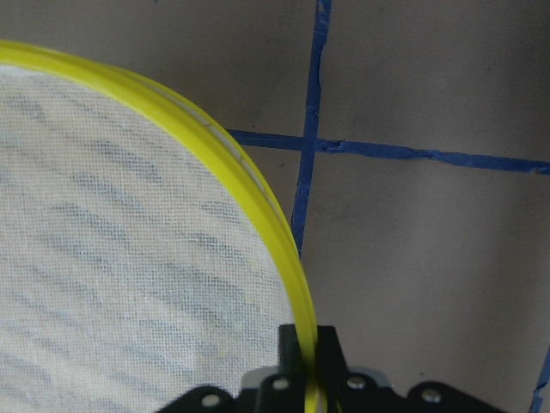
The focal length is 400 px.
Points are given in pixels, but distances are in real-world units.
- What's the distance between the spot at (298, 312) and the spot at (138, 292)?
- They're about 75 millimeters apart.
- Okay, the spot at (430, 99) versus the spot at (237, 270): which one's closer to the camera?
- The nearer one is the spot at (237, 270).
- Estimate depth: the spot at (144, 331).
- 173 millimeters or so.
